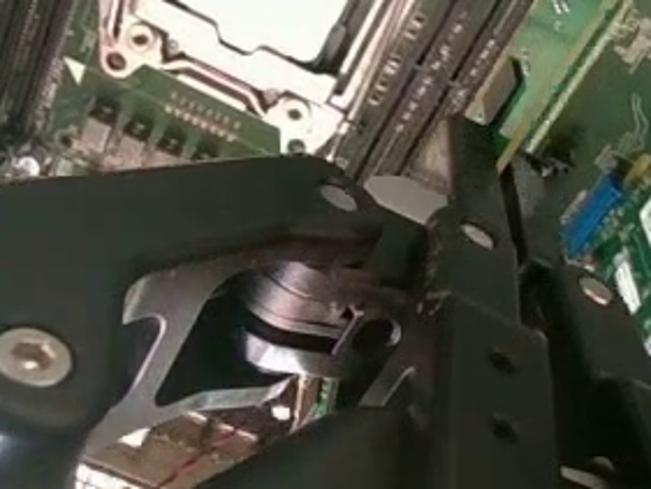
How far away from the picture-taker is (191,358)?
109 mm

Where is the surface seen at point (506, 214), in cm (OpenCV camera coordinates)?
(2.7, -0.5, 13.7)

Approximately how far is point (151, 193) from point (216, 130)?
17.3 cm

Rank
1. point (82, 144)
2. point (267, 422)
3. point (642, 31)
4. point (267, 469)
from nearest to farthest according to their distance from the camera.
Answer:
point (267, 469) → point (642, 31) → point (82, 144) → point (267, 422)

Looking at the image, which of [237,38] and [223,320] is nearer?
[223,320]

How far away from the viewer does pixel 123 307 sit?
3.46 inches

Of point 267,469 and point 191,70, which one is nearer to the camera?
point 267,469

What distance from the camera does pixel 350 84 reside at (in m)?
0.26

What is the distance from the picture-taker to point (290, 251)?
0.372 feet

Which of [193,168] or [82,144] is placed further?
[82,144]

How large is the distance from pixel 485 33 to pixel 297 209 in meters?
0.14

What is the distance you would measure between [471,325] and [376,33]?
16.5cm

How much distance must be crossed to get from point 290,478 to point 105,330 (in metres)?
0.02

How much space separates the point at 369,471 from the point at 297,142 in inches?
7.24

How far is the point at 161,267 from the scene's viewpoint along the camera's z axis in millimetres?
95

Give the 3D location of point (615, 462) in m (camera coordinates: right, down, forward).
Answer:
(0.031, 0.024, 0.097)

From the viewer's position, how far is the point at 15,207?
0.09m

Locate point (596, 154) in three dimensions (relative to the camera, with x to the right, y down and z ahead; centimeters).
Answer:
(7.9, -2.6, 26.1)

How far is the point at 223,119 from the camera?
10.67 inches

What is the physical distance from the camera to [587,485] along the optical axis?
96mm

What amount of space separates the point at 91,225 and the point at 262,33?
0.16 m

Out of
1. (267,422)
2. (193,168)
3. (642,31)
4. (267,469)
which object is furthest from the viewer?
(267,422)

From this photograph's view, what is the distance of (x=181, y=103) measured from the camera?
0.885 feet
